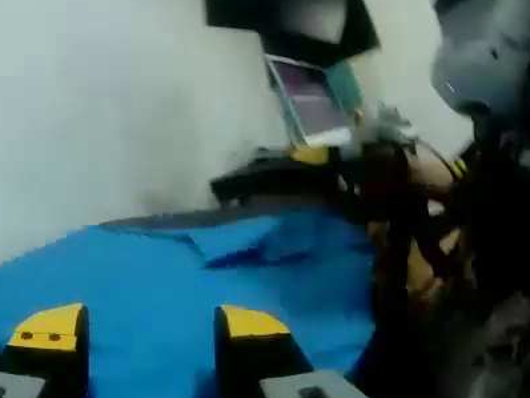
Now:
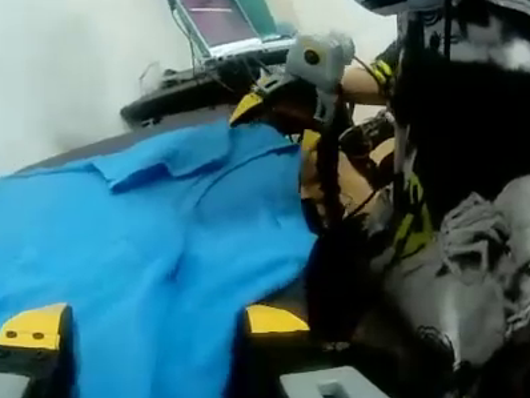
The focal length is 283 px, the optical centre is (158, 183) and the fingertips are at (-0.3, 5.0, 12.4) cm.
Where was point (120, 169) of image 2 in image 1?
[215, 247]
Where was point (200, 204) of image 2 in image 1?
[283, 290]
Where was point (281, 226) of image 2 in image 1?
[350, 320]
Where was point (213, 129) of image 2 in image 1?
[303, 219]
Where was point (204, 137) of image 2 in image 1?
[295, 227]
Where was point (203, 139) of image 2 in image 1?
[294, 228]
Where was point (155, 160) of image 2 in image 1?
[250, 244]
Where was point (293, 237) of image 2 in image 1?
[359, 329]
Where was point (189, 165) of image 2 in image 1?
[280, 253]
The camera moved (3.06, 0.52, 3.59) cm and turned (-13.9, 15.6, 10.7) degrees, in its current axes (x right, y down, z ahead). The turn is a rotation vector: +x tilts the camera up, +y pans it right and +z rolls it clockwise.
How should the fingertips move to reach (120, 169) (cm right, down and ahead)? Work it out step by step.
In image 1: (215, 247)
Lens distortion: too large to triangulate
Estimated depth ≈ 34.3 cm
Right of the camera = (x - centre x) * depth / focal length = (120 - 158) * 34.3 / 283 = -4.6 cm
Down from the camera = (y - centre y) * depth / focal length = (169 - 183) * 34.3 / 283 = -1.7 cm
From the fingertips = (right, down, depth) - fingertips = (-4.6, -1.7, 34.3) - (-0.3, 5.0, 12.4) = (-4.3, -6.7, 21.9) cm
Would closing now pinch that exact spot? no
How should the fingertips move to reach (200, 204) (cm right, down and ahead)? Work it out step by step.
In image 1: (283, 290)
Lens distortion: too large to triangulate
Estimated depth ≈ 22.6 cm
Right of the camera = (x - centre x) * depth / focal length = (200 - 158) * 22.6 / 283 = 3.4 cm
Down from the camera = (y - centre y) * depth / focal length = (204 - 183) * 22.6 / 283 = 1.7 cm
From the fingertips = (right, down, depth) - fingertips = (3.4, 1.7, 22.6) - (-0.3, 5.0, 12.4) = (3.7, -3.3, 10.2) cm
Would closing now pinch that exact spot? no
